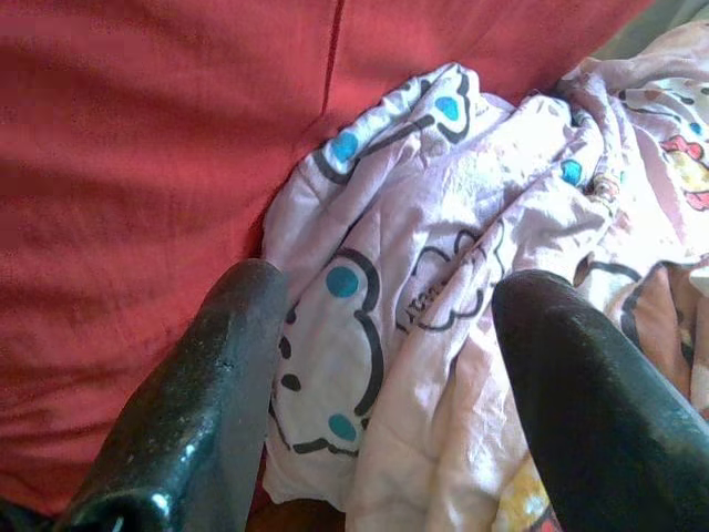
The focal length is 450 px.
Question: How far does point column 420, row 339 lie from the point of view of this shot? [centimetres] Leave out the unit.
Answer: 35.4

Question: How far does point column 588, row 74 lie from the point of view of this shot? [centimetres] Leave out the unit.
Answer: 75.6

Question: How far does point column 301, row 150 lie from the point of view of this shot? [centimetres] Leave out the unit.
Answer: 33.2

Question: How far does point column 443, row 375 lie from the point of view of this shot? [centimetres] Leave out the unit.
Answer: 34.6

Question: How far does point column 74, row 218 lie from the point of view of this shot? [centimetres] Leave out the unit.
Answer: 20.8

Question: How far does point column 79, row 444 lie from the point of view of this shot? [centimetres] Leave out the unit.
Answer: 37.4

